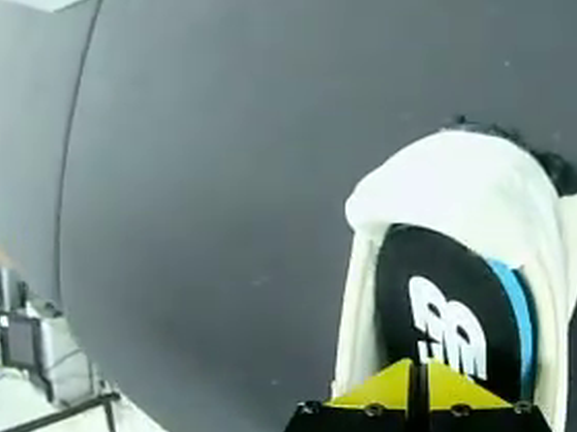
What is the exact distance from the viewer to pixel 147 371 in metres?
0.365

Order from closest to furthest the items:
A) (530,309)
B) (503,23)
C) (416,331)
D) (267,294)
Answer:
1. (530,309)
2. (416,331)
3. (503,23)
4. (267,294)

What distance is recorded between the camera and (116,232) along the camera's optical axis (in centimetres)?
37.8

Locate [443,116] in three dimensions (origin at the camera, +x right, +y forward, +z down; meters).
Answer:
(0.077, 0.207, -0.051)

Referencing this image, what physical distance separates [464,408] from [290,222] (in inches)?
7.42

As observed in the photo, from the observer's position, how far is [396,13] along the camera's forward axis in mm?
220

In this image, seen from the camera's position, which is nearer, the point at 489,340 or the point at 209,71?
the point at 489,340

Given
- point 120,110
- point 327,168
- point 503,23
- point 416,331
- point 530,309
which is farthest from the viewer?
point 120,110

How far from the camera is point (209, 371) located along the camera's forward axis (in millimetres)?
314

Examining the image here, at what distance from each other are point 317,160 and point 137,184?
7.05 inches

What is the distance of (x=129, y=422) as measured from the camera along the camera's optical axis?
179.1cm

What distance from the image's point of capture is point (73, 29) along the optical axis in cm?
45.4

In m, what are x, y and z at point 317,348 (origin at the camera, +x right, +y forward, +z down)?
(0.015, 0.256, 0.079)

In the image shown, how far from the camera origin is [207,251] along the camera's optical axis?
30.6 centimetres

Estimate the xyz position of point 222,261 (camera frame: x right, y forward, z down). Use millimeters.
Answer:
(-46, 298, 30)

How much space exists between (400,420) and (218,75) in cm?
26.9

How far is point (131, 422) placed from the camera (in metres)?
1.777

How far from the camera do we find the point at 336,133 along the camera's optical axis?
24.3 cm

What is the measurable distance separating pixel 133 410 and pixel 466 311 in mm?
1983

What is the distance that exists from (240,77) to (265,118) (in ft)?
0.128

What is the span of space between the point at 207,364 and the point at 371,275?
209 millimetres

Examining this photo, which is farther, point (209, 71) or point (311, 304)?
point (209, 71)

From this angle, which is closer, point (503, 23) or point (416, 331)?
point (416, 331)
